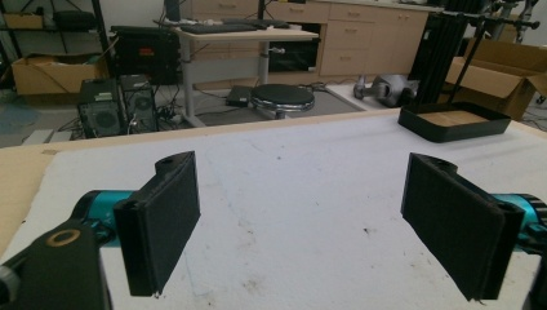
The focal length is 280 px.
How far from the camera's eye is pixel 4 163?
1.180 ft

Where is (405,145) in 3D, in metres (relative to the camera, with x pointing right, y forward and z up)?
(0.216, 0.458, 0.016)

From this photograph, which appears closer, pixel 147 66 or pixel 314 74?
pixel 147 66

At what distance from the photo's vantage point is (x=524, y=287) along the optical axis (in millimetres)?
236

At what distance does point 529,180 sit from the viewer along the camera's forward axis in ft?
1.280

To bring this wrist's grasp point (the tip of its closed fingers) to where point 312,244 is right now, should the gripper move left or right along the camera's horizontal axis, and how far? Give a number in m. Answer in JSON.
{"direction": "right", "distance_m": 0.027}

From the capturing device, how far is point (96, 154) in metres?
0.366

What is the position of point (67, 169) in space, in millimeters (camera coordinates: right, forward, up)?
(-247, 333, -18)

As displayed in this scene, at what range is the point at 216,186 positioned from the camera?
32.7 cm

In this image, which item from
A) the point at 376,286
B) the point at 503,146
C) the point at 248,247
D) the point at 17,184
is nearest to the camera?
the point at 376,286

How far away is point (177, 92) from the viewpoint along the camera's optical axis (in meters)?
2.436

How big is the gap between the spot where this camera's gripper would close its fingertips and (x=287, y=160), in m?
0.275

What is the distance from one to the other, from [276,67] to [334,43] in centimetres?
63.1

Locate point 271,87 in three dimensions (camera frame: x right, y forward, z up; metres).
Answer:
(-0.011, 1.424, 0.345)

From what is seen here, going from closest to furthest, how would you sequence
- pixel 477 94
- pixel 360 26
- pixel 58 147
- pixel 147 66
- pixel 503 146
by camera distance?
pixel 58 147 < pixel 503 146 < pixel 477 94 < pixel 147 66 < pixel 360 26

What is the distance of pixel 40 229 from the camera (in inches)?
9.94

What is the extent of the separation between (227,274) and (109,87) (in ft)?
5.052

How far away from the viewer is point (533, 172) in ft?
1.346

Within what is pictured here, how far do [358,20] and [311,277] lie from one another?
2986mm

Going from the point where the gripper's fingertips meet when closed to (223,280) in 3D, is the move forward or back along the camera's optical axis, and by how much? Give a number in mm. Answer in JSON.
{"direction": "forward", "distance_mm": 107}

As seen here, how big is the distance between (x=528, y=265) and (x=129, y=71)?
2.751 metres

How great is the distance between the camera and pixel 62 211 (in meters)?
0.274

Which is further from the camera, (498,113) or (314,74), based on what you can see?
(314,74)

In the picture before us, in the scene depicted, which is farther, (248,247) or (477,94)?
(477,94)

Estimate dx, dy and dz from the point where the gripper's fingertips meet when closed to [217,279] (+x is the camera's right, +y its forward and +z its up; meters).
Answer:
(-0.054, 0.108, -0.091)

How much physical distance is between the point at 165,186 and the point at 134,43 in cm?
266.3

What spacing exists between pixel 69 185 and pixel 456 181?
36.4 centimetres
